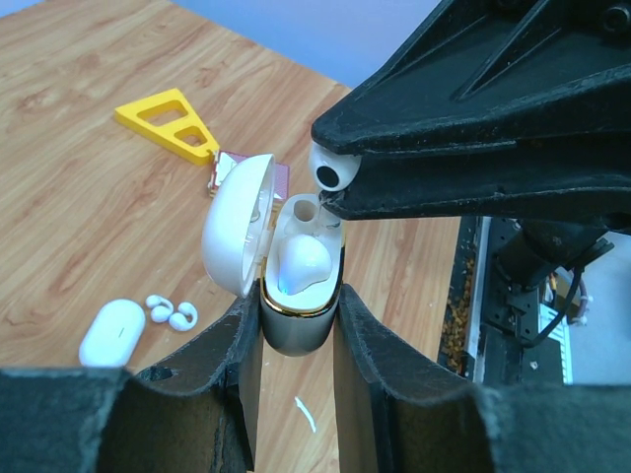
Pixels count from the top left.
Say the depth of the surface at (300,332). -> 10.1 cm
Range to the surface at (222,101)? -> 61.5 cm
Answer this for the image: the surface at (155,82) closer to the camera than the surface at (358,107)? -> no
In the actual world, the surface at (358,107) is how far from the surface at (69,139)? -> 48.4 cm
From the camera, how far is the surface at (442,174)? -> 11.6 cm
